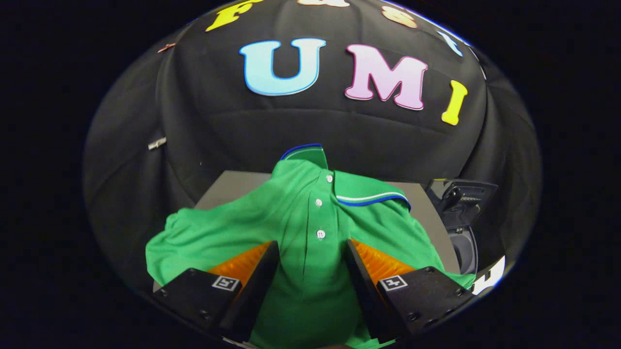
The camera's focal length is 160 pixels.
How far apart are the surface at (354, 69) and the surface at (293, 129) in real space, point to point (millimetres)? About 397 mm apart.
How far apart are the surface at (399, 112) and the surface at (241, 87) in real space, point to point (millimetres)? About 698 mm apart.
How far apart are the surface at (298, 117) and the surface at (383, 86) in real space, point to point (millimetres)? About 393 mm apart.
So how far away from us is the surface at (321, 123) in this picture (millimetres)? Close to 633 mm.
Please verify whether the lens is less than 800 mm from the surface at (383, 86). yes
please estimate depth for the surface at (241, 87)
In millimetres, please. That's 514 mm.
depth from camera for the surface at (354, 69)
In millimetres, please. The camera is 458 mm from the surface at (354, 69).
